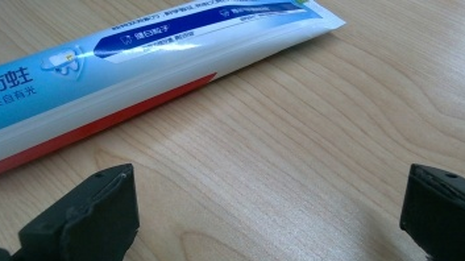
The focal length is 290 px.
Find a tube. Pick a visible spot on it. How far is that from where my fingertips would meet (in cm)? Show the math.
Where the fingertips would meet: at (265, 174), depth: about 11.2 cm
Tube: at (128, 53), depth: about 11.7 cm
Forward = object depth - fingertip depth = 11.7 - 11.2 = 0.5 cm
Right of the fingertips: about -5.6 cm
Down from the fingertips: about -4.9 cm
Straight-line distance = sqrt(forward^2 + right^2 + down^2) = sqrt(0.5^2 + (-5.6)^2 + (-4.9)^2) = 7.5 cm
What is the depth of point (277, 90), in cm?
14.4
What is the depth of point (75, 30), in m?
0.174
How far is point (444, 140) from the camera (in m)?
0.126
